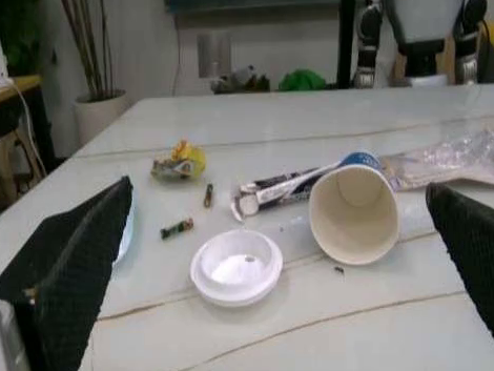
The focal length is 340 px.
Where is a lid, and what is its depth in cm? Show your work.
Location: (237, 268)
Edges: (200, 293), (274, 243)
Apparent size = sqrt((274 - 200)^2 + (293 - 243)^2) = 89 px
Real size: about 8.8 cm
Depth = focal length * real size / apparent size = 340 * 8.8 / 89 = 33.6 cm
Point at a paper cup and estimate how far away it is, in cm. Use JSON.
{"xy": [353, 205], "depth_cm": 36.4}
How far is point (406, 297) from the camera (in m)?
0.32
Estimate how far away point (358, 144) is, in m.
0.62
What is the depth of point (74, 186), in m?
0.56
